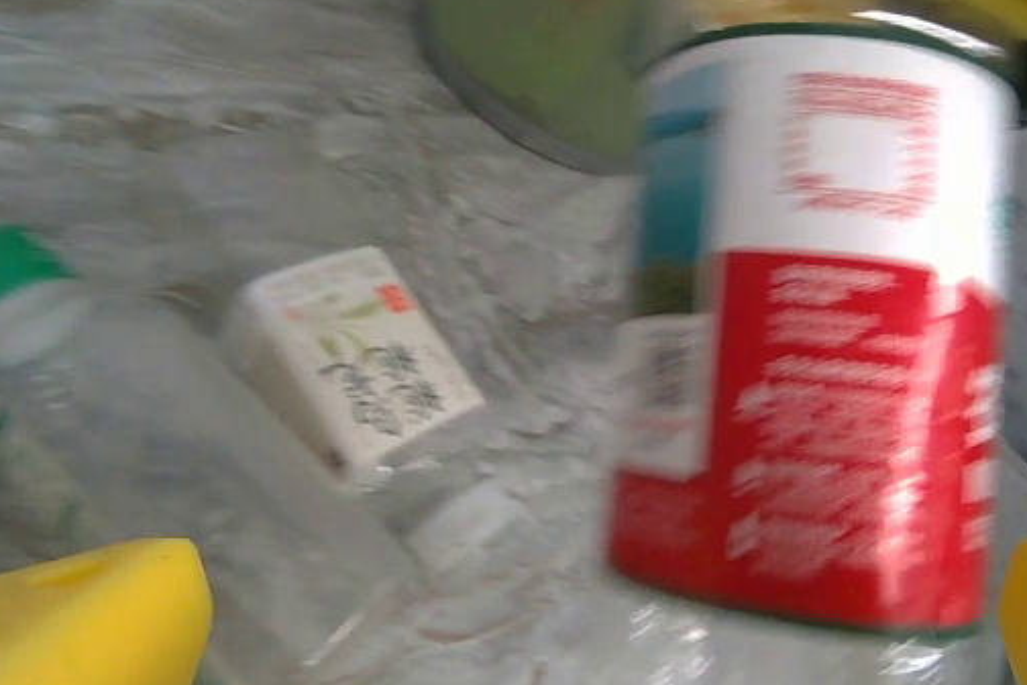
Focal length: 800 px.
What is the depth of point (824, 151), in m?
0.12
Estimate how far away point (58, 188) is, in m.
0.33
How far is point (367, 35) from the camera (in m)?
0.51
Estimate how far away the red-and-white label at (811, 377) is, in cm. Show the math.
Real size ≈ 8.6 cm
Endpoints: (793, 617), (837, 35)
Size in pixels = sqrt((837 - 793)^2 + (617 - 35)^2) = 584 px
Depth = focal length * real size / size in pixels = 800 * 8.6 / 584 = 11.8 cm
